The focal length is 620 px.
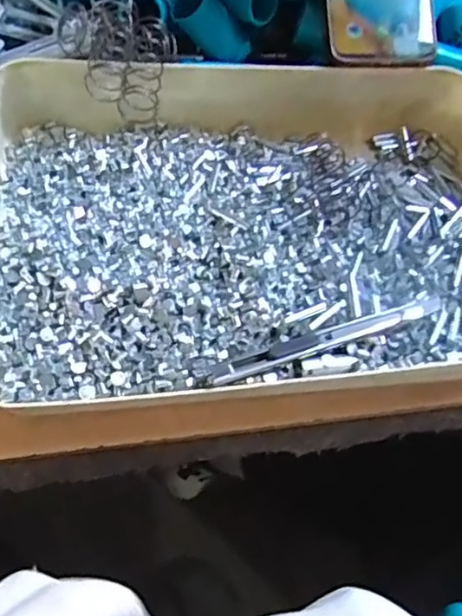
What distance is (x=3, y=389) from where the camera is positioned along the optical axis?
305 millimetres

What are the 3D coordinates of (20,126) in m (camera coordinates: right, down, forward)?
(-0.139, -0.120, 0.401)

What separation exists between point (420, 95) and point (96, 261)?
27.0 centimetres

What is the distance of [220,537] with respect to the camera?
86.4 centimetres

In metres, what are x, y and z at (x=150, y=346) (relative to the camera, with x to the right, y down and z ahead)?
(-0.042, 0.020, 0.320)

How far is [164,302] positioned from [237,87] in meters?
0.17

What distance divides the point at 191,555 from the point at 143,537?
72mm

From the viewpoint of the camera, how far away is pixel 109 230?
14.54 inches

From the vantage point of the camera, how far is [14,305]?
325mm

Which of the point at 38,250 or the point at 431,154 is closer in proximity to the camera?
the point at 38,250

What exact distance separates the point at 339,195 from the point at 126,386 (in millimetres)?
198

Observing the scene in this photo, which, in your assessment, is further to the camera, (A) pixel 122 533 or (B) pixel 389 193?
(A) pixel 122 533

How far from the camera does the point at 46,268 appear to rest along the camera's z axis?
1.091 feet

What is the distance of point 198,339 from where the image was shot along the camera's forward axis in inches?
12.82

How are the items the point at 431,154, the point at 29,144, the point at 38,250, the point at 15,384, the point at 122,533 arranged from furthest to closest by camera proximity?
the point at 122,533
the point at 431,154
the point at 29,144
the point at 38,250
the point at 15,384

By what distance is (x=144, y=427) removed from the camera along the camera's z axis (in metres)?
0.34

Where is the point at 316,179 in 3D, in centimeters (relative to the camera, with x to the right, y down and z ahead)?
(5.7, -8.6, 41.7)

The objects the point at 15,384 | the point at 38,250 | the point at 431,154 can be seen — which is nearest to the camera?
the point at 15,384

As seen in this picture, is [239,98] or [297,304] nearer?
[297,304]

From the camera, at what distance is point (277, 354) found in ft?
1.06

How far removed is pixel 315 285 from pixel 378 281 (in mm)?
40

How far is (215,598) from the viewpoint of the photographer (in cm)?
84.0

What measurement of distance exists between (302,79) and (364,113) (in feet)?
0.20
